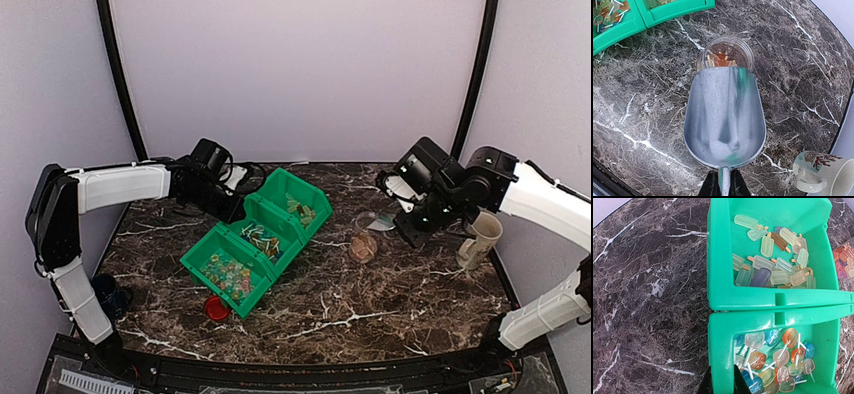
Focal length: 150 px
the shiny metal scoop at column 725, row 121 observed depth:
9.9 centimeters
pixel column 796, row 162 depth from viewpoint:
31.5 centimeters
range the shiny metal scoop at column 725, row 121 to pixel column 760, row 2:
36.5 centimeters
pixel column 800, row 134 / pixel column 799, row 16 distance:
32.2 centimeters
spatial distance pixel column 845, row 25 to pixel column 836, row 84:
24.2 centimeters
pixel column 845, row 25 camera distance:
38.6 centimeters
